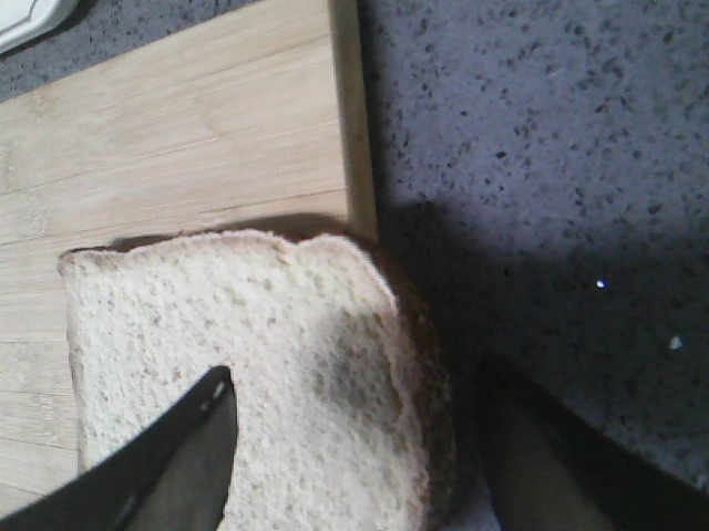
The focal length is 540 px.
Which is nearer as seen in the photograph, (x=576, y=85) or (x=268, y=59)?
(x=576, y=85)

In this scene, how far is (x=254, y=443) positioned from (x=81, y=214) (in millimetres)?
129

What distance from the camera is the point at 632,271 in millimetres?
138

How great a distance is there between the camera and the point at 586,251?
0.143 m

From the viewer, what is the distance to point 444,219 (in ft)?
0.534

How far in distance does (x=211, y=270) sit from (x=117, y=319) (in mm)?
49

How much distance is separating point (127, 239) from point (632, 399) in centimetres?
17.8

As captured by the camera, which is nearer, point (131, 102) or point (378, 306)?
point (378, 306)

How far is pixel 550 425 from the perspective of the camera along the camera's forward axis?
0.084m

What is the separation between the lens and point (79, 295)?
7.85 inches

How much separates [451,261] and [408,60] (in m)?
0.064

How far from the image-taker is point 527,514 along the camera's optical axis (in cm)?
8.8

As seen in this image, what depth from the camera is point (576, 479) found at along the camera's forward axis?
70 millimetres

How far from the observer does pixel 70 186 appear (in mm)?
229

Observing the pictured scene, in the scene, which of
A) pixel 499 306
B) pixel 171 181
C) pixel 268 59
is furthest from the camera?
pixel 171 181

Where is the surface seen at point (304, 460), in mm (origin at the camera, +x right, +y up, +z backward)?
(-13, -56, -147)

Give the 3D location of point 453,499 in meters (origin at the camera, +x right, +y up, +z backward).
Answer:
(0.030, -0.073, -0.162)
